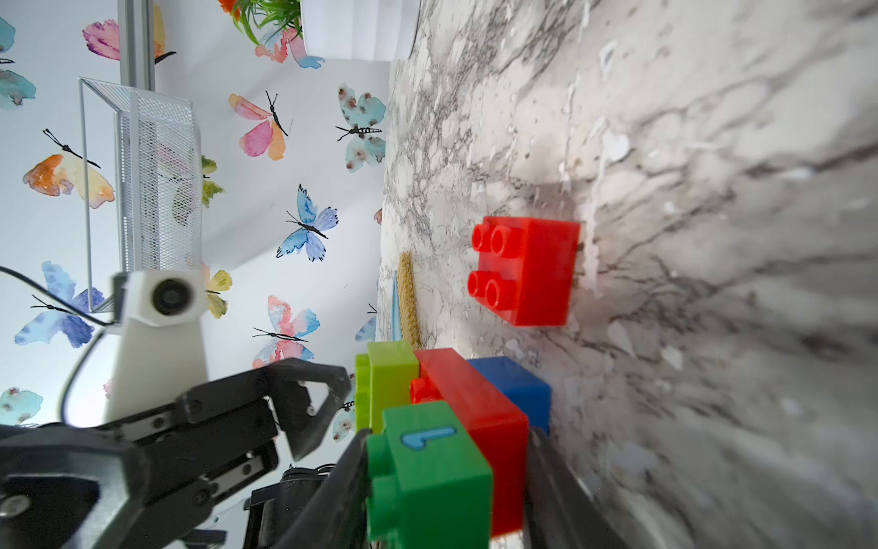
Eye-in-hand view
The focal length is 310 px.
Is the blue brick at 522,387 on the gripper's right or left side? -> Right.
how far is the green brick at 428,504 off the gripper centerline, left or right? -> Left: 0.3 centimeters.
What distance along the pointing axis separates the jaws from the blue brick at 522,387? -> Approximately 1.5 centimeters.
Give me the range from the camera to the green brick at 428,504. -> Approximately 6.0 centimeters.
